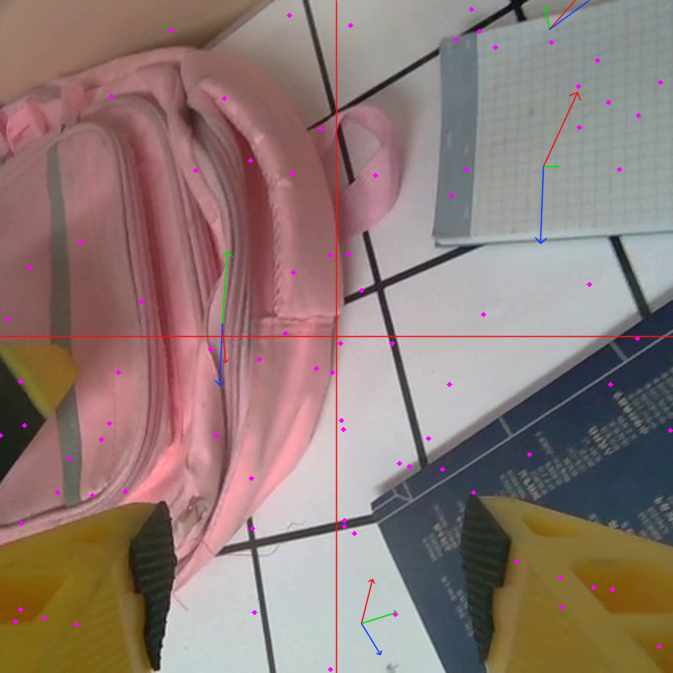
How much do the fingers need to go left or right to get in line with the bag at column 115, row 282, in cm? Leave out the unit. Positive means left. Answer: +9.8
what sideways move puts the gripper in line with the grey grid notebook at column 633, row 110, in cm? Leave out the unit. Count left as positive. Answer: -12.4
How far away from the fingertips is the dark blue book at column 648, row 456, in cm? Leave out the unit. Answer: 15.9
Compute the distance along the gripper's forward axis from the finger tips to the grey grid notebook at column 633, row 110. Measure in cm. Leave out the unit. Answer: 17.6
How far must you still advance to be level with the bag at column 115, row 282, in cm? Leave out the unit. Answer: 21.6
